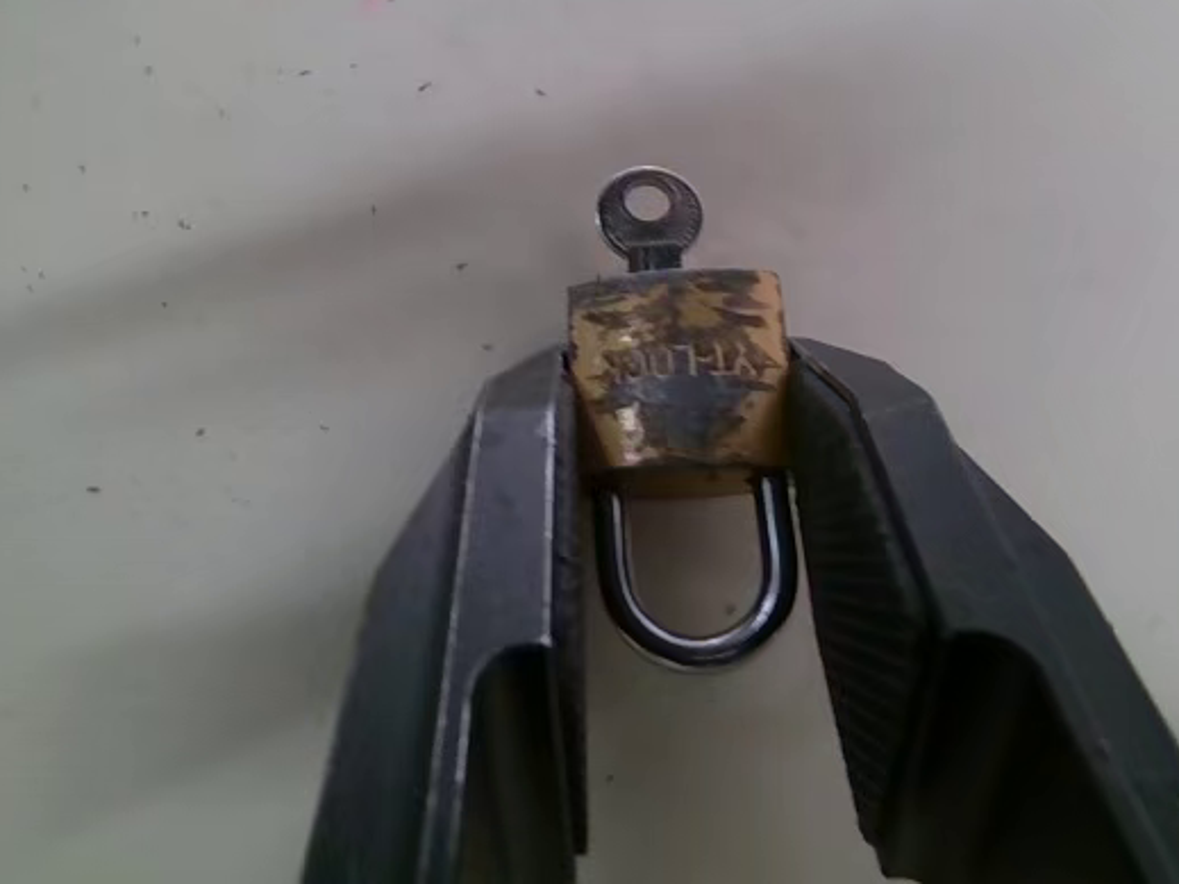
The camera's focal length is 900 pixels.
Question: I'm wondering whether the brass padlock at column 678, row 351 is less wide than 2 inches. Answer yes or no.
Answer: yes

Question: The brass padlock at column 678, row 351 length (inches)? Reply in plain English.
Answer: The real-world length of the brass padlock at column 678, row 351 comes to approximately 2.1 inches.

